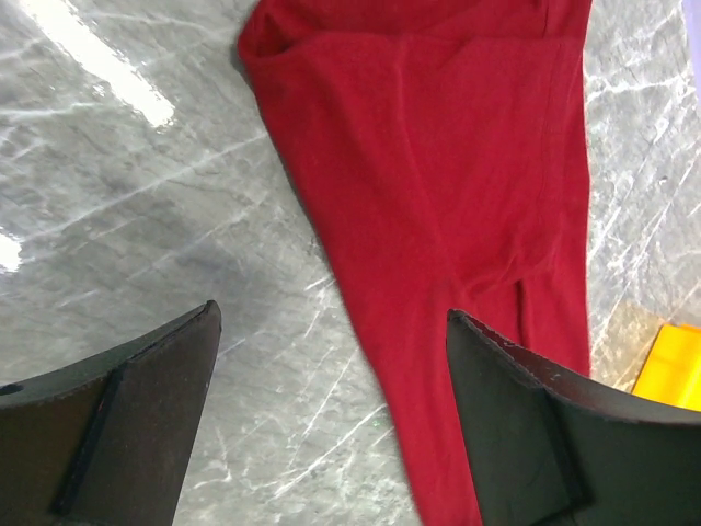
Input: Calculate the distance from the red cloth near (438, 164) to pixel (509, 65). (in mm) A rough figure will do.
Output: ~94 mm
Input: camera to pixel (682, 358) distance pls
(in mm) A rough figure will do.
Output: 578 mm or so.
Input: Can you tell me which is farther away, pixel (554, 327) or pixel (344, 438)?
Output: Pixel (554, 327).
